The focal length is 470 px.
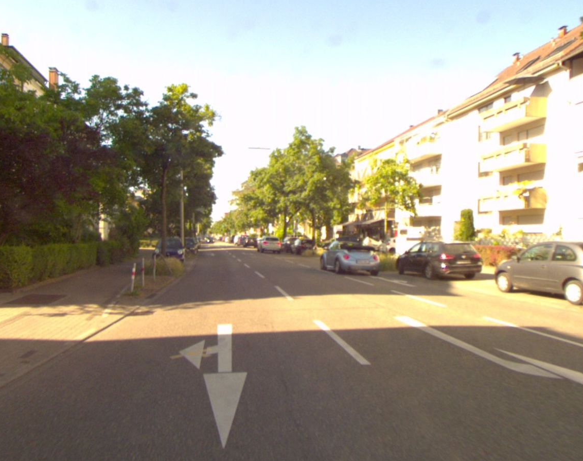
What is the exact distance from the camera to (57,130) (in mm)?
14987

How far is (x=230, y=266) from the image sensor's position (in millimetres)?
25492

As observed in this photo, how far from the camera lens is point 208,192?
37.4 m

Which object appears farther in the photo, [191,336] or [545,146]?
[545,146]

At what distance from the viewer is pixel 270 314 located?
9.91 meters

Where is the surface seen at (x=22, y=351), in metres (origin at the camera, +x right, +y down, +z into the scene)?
(-4.12, 1.83, 6.71)

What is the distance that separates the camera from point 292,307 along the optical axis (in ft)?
36.3

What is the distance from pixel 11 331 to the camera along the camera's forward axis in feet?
25.9

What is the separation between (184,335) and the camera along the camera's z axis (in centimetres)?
803

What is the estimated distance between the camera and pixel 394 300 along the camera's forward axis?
12.5 metres

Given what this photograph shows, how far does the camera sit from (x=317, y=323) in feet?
29.7

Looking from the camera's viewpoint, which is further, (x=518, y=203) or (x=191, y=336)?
(x=518, y=203)

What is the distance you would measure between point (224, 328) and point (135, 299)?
4700 mm

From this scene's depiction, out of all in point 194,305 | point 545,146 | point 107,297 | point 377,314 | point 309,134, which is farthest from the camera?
point 309,134

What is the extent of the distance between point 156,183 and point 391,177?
11.4 m

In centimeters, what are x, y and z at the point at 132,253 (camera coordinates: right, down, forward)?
(-1034, 147, 2907)

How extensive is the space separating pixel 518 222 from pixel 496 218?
7.54 feet

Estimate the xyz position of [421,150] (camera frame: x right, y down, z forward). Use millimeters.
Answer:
(11223, -7103, 43405)

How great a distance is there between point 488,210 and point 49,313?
99.5 ft

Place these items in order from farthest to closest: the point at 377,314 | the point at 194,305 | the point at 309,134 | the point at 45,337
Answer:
the point at 309,134 > the point at 194,305 > the point at 377,314 > the point at 45,337

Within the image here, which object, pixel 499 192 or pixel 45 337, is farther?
pixel 499 192

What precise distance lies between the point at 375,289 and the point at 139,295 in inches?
284

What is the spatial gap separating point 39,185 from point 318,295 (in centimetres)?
843
